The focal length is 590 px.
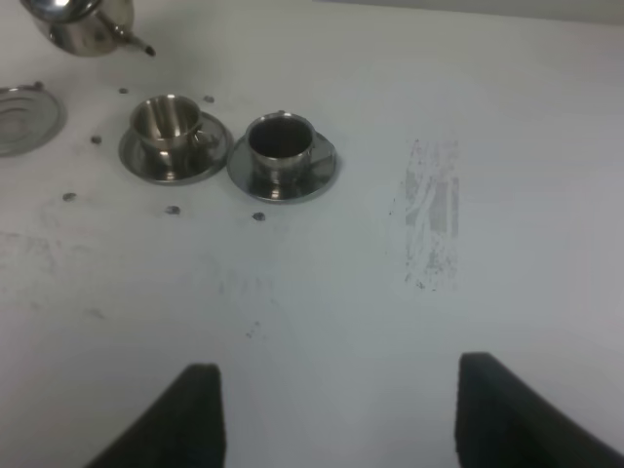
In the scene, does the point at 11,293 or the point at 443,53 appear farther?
the point at 443,53

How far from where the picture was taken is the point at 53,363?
38.7cm

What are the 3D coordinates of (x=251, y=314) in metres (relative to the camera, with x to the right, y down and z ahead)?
(-0.044, 0.055, 0.413)

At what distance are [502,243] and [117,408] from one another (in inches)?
11.68

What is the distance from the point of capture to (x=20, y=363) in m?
0.387

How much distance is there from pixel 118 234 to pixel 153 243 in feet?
0.097

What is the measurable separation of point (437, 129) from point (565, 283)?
0.611 ft

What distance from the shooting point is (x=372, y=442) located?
0.355 meters

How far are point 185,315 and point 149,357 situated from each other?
0.037 metres

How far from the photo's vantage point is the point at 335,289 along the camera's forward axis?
1.400 ft

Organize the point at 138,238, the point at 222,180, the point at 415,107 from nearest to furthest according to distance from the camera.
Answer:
the point at 138,238, the point at 222,180, the point at 415,107

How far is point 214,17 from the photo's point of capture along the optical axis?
664 mm

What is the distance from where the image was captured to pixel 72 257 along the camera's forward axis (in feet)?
1.456

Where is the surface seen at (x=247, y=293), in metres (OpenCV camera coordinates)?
(-0.048, 0.042, 0.424)

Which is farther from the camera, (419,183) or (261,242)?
(419,183)

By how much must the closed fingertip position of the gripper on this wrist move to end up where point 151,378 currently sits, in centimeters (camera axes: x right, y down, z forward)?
(-10.6, 6.2, 26.0)

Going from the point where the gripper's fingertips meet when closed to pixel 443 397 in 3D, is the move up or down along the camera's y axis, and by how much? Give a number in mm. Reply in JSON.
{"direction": "down", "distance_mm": 72}

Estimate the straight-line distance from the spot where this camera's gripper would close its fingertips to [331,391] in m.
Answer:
0.265

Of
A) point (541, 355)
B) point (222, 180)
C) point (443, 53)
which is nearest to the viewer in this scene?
point (541, 355)

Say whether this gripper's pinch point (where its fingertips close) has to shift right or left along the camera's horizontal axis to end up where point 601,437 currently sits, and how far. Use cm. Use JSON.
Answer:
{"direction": "right", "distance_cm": 16.9}

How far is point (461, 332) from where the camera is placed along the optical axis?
404 mm

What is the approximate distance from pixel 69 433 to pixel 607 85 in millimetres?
559

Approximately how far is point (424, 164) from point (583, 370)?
0.210 metres

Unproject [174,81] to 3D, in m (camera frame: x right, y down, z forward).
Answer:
(-0.137, -0.151, 0.586)

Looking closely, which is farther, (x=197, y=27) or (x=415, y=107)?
(x=197, y=27)

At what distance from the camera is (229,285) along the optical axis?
0.429 meters

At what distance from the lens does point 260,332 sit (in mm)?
403
